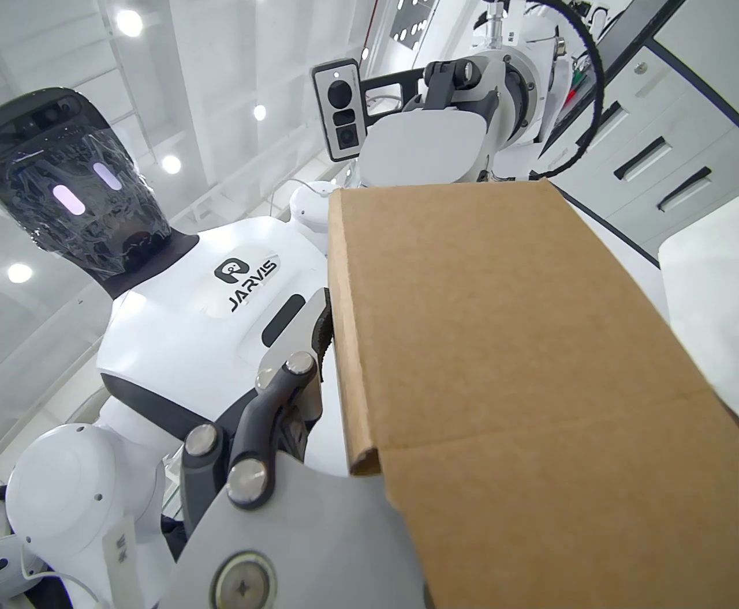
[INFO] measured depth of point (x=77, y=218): 30.4 centimeters
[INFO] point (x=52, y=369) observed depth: 377.5 centimeters
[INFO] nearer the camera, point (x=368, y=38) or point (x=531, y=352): point (x=531, y=352)
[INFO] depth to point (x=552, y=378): 6.1 centimeters
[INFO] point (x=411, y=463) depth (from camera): 5.3 centimeters
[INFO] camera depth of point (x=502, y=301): 7.3 centimeters
